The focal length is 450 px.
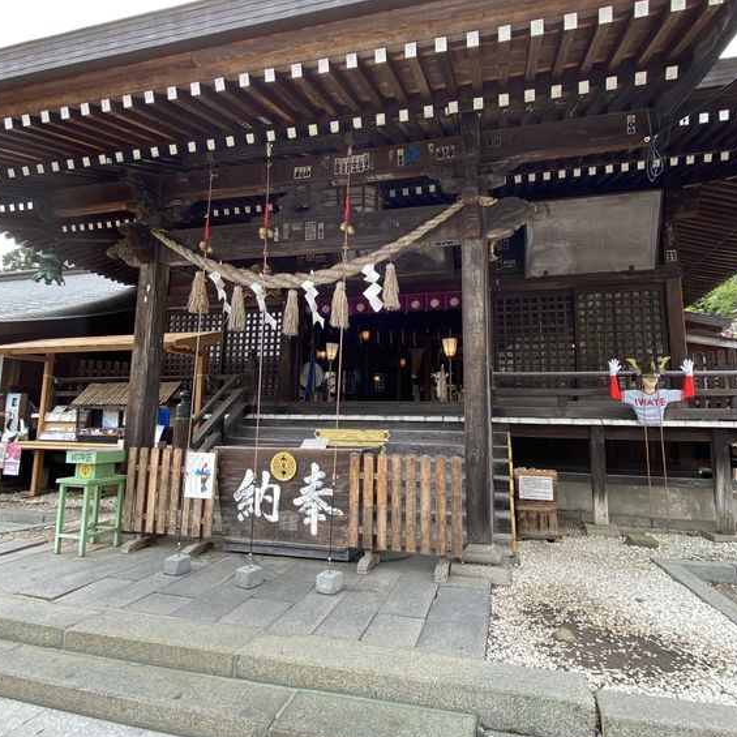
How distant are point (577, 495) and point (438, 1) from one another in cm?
636

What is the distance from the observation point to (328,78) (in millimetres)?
3736

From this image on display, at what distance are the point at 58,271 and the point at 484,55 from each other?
6.80 meters

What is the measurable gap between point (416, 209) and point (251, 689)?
449cm

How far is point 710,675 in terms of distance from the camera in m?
2.66

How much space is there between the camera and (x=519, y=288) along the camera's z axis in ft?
26.7

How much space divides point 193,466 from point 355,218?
10.7ft

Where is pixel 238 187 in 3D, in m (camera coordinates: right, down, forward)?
(-1.59, -2.22, 5.49)

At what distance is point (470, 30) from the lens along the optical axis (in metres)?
3.12

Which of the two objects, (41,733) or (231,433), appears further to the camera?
(231,433)

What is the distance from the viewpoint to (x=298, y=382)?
390 inches

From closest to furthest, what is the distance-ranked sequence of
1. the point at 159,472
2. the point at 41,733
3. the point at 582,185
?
the point at 41,733, the point at 159,472, the point at 582,185

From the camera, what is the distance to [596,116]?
4322 mm

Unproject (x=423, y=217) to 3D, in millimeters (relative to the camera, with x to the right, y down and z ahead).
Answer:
(615, -1693, 4976)

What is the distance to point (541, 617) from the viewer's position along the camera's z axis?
3.47 metres

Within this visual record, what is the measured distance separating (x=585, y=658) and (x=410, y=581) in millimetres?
1575

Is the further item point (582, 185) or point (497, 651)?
point (582, 185)

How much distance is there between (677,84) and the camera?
11.9 feet

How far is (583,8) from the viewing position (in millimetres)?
2902

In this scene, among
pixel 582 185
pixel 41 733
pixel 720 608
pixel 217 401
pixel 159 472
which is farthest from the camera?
pixel 217 401

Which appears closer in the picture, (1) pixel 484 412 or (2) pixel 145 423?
(1) pixel 484 412

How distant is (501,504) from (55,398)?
8628 mm

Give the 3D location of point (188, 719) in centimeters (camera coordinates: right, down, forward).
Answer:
(-94, 183, 245)
